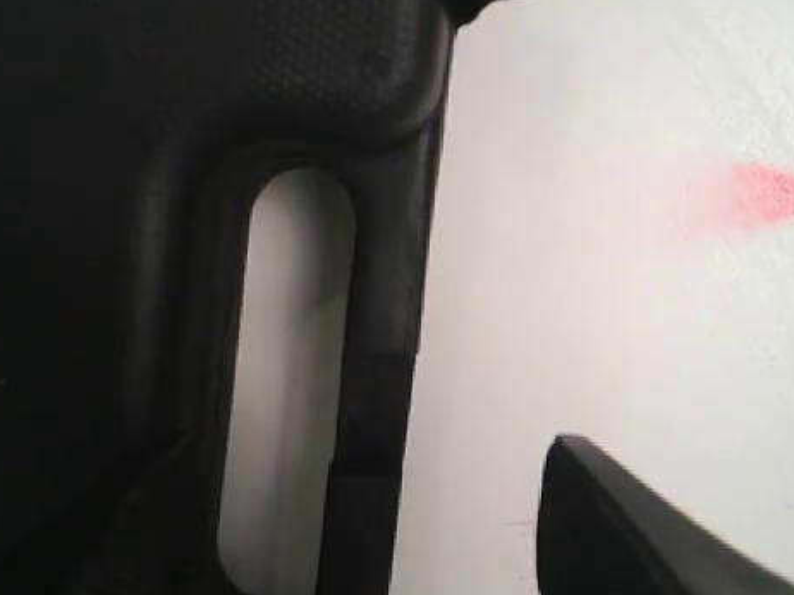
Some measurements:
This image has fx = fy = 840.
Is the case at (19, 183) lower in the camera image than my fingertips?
No.
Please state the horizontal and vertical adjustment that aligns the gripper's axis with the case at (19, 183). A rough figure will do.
Go 6 cm left and 4 cm up.
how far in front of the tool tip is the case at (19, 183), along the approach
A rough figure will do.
Something like 4 cm.
